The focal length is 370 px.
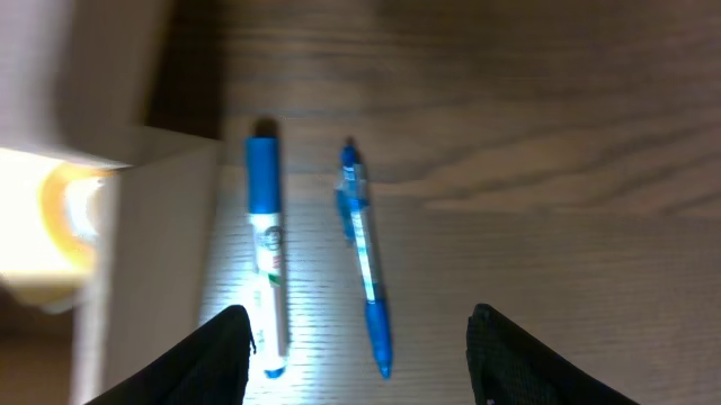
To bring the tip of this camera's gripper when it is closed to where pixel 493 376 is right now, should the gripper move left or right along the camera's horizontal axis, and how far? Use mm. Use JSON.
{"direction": "right", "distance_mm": 30}

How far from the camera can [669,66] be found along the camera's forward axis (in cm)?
19.4

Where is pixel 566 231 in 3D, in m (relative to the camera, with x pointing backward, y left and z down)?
(-0.214, -0.123, 0.018)

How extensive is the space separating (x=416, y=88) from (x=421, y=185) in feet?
0.17

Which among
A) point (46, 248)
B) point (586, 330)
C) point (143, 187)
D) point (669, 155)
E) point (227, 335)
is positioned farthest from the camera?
point (586, 330)

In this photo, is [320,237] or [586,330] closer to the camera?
[320,237]

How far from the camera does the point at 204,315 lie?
21.0cm

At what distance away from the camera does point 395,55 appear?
18.3 cm

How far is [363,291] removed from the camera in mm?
214

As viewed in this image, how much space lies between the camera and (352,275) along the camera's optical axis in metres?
0.21

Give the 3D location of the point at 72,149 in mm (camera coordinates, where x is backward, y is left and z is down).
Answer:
(-85, 67, -12)

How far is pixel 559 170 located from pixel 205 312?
21.7 cm

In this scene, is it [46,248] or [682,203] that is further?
[682,203]

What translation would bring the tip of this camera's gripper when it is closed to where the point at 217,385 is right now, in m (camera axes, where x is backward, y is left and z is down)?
(0.019, 0.029, 0.004)

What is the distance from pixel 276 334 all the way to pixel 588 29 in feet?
0.76

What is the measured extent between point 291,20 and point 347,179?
0.08 meters

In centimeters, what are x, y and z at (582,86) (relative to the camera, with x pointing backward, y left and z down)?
(-19.3, -12.0, -6.1)

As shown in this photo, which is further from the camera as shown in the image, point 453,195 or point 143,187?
point 453,195

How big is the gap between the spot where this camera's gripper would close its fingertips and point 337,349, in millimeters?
140

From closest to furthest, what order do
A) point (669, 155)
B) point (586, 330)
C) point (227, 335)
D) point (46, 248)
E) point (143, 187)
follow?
point (227, 335) → point (143, 187) → point (46, 248) → point (669, 155) → point (586, 330)

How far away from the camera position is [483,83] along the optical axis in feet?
0.62

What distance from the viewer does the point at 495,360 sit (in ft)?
0.25

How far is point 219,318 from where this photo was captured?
83 millimetres

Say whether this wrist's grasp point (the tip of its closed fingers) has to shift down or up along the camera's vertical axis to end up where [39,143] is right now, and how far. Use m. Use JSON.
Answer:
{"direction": "up", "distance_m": 0.048}

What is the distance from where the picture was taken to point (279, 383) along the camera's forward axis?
226 millimetres

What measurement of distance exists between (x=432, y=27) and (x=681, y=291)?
228mm

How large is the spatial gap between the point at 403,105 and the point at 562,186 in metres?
0.10
